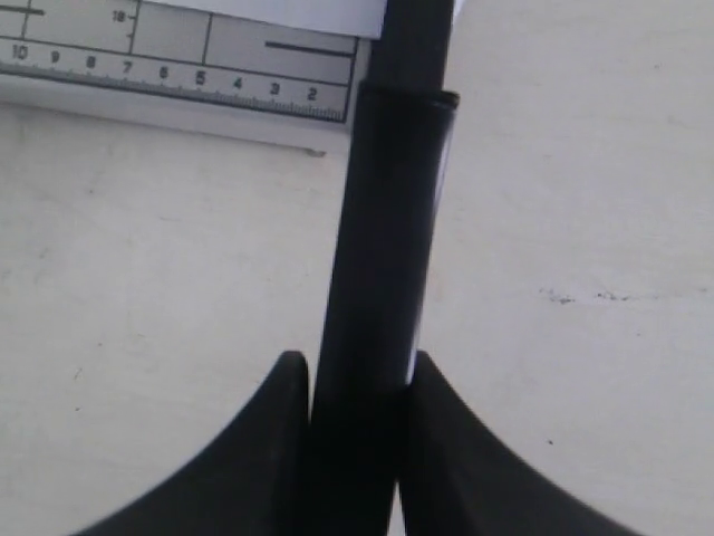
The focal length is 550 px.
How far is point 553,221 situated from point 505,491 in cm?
12.4

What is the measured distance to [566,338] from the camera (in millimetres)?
177

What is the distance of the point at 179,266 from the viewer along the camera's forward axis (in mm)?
183

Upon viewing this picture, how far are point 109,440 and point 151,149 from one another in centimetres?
9.7

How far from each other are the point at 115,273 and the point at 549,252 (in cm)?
14.2

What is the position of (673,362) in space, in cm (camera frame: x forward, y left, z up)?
(17.5, -10.1, -3.9)

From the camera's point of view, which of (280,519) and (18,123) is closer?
(280,519)

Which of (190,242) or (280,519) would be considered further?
(190,242)

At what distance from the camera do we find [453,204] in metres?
0.18

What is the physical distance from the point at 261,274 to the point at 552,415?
10.4cm

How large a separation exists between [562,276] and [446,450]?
0.11 metres

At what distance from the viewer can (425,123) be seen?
9.7 cm

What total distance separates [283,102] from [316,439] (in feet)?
0.28

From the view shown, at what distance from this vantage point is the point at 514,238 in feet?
0.59

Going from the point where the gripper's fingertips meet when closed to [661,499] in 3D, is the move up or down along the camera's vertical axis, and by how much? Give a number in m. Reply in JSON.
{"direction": "down", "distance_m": 0.047}

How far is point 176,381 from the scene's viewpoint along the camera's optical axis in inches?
7.16

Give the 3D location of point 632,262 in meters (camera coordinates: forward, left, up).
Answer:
(0.177, -0.089, -0.008)

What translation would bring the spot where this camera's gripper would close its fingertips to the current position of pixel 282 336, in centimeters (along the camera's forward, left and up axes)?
(6.0, 2.3, 0.2)

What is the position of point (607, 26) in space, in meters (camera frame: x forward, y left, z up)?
(0.181, -0.083, 0.068)

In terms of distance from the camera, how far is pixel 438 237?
18.0 centimetres

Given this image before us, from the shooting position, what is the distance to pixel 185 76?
148mm

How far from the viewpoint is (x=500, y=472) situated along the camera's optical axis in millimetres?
74

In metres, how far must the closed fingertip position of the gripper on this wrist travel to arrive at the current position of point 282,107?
0.08

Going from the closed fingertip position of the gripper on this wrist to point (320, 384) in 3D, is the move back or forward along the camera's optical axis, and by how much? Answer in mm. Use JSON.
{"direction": "back", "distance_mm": 20}
